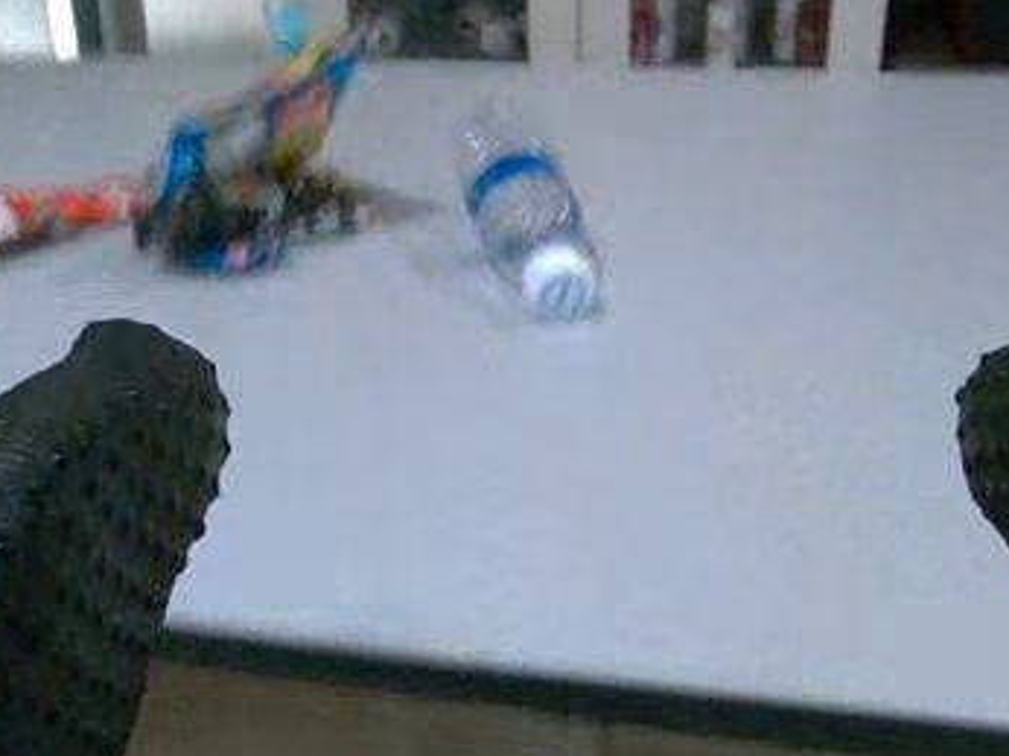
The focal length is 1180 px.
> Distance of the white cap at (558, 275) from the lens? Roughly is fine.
~49 centimeters
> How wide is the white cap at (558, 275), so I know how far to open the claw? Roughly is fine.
~3 centimeters
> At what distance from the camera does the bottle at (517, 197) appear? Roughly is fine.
~55 centimeters
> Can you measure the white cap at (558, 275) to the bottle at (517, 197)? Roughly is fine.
~7 centimeters
